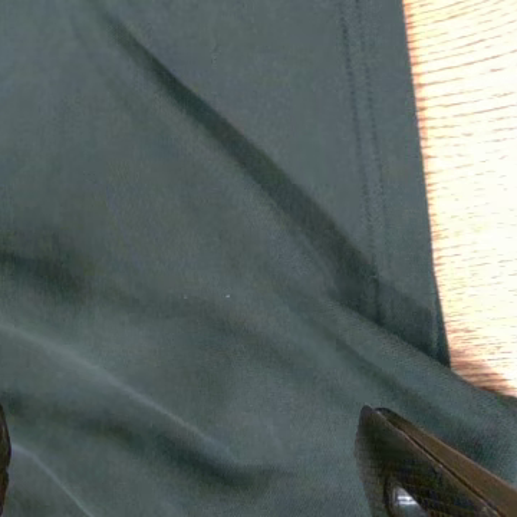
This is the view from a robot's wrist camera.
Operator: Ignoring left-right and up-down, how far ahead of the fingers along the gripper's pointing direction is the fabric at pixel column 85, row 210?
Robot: Roughly 0.115 m.
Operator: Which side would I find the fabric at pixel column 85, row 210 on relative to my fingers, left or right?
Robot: Hmm, left.
